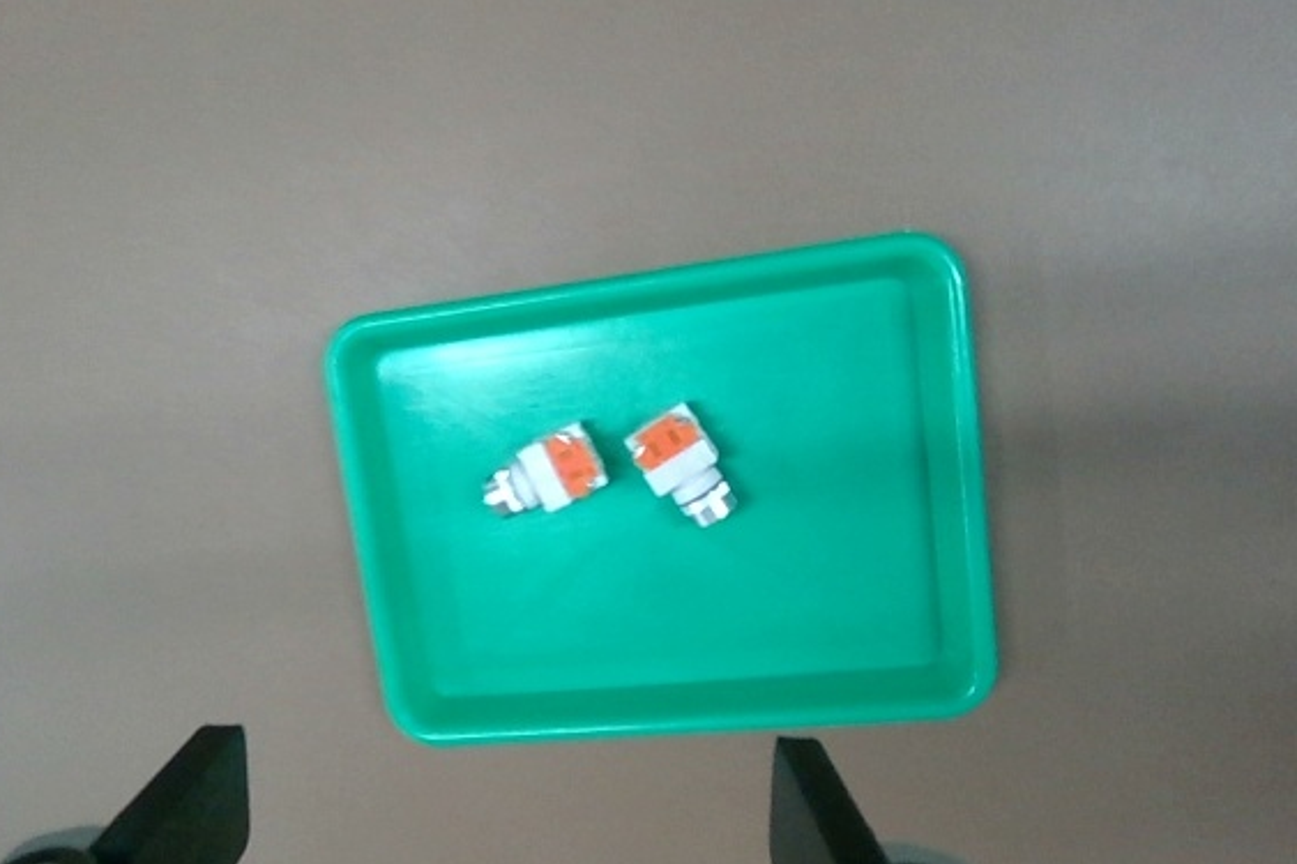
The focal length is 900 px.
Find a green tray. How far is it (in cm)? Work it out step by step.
Location: (832, 602)
Edge pixels: (352, 532), (980, 469)
Size in pixels = √((980 − 352)² + (532 − 469)²) = 631 px
True size ≈ 33.9 cm
Depth = focal length × true size / size in pixels = 900 × 33.9 / 631 = 48.4 cm
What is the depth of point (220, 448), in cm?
53.8
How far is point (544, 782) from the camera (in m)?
0.540
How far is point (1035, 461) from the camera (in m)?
0.464
